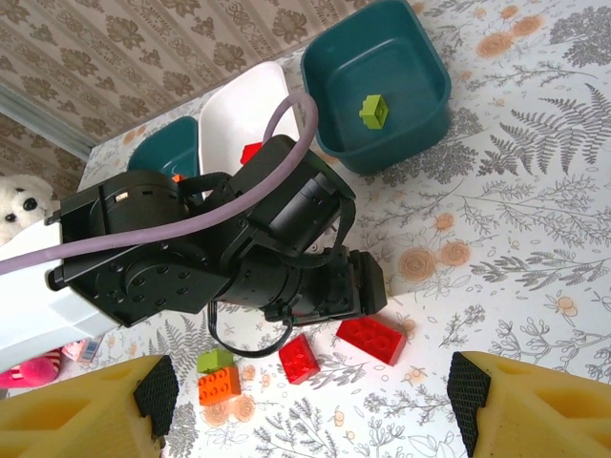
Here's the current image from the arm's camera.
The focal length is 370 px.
Quick one: in the image, is the green brick at pixel (374, 112) right of the orange brick at pixel (220, 386) or left of it? -> right
Based on this camera view, which vertical direction (down or up) increases the gripper's clearance from the orange brick at pixel (220, 386)? -> up
Which way does the green brick at pixel (374, 112) have to go in the picture to reach the orange brick at pixel (220, 386)? Up or down? -> down
